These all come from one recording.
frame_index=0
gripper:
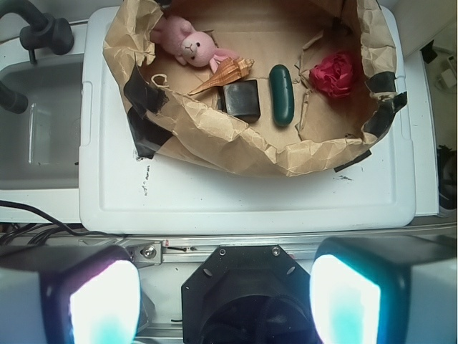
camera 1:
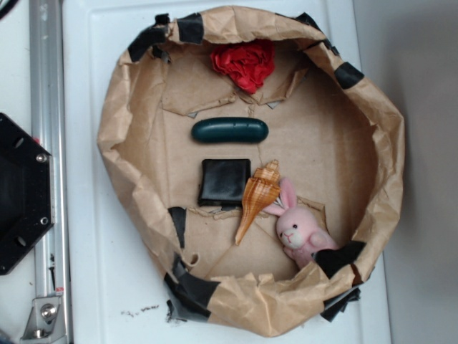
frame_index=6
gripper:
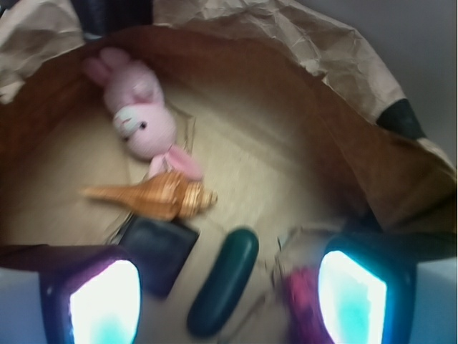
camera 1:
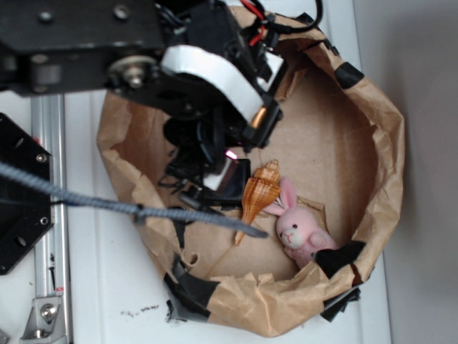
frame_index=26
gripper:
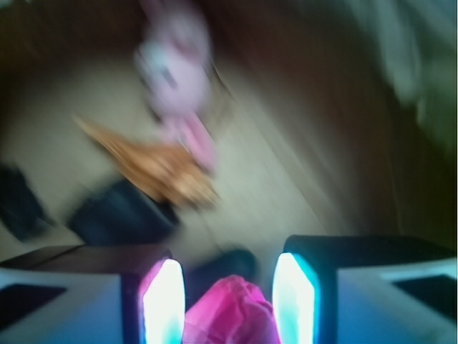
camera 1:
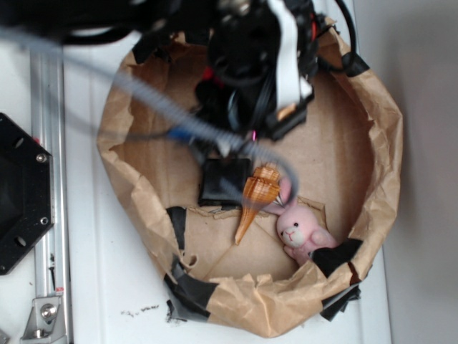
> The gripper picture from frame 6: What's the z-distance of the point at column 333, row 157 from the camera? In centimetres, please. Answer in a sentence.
The point at column 333, row 157 sits 18.2 centimeters from the camera.
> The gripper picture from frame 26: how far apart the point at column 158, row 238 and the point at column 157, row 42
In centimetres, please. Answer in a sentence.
The distance of the point at column 158, row 238 from the point at column 157, row 42 is about 10.9 centimeters.
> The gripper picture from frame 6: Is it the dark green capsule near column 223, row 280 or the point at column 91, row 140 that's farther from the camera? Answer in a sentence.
When the dark green capsule near column 223, row 280 and the point at column 91, row 140 are compared by camera distance, the farther is the point at column 91, row 140.
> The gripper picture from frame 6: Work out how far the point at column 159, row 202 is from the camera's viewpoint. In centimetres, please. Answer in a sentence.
From the lens, the point at column 159, row 202 is about 14.5 centimeters away.
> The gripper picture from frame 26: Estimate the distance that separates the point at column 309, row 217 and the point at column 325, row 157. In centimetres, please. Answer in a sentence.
The straight-line distance between the point at column 309, row 217 and the point at column 325, row 157 is 4.1 centimeters.
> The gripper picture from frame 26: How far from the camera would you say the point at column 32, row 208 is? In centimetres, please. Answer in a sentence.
Looking through the camera, the point at column 32, row 208 is about 13.9 centimeters away.
